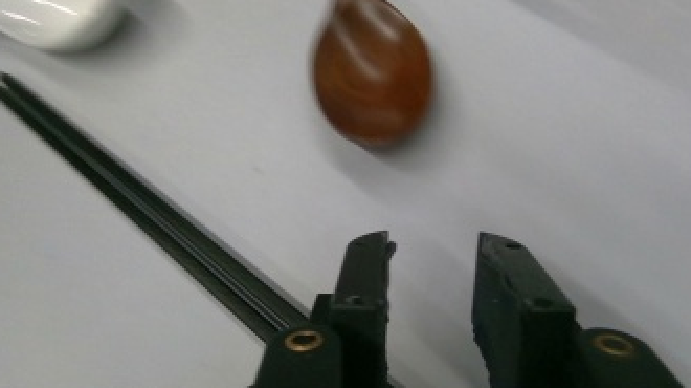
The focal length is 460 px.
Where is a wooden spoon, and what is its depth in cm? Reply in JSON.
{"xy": [373, 72], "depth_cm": 14.8}
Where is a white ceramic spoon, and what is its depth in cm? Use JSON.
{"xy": [42, 9], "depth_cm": 17.9}
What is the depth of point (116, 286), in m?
0.148
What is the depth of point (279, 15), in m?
0.179
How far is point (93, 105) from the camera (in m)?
0.177
